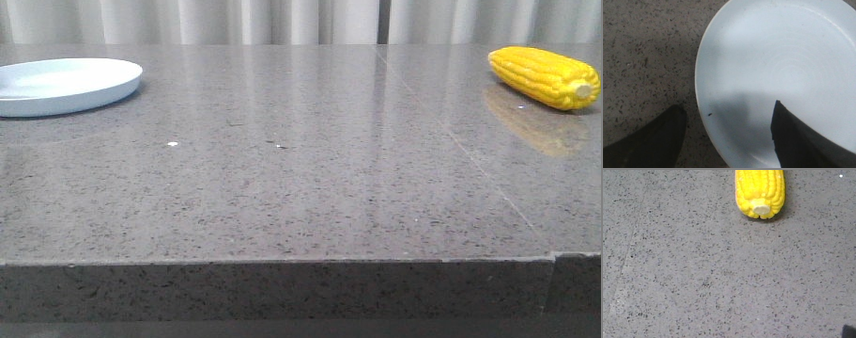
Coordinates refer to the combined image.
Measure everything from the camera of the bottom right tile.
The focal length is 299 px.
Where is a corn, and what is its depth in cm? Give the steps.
Pixel: (759, 175)
Opposite edges: (735, 179), (784, 179)
Span in the image = 784 - 735 = 49 px
Real span ≈ 5.0 cm
Distance = focal length × real span / span in the image = 299 × 5.0 / 49 = 30.5 cm
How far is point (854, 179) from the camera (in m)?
0.353
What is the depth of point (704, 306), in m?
0.272
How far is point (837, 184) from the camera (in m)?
0.349
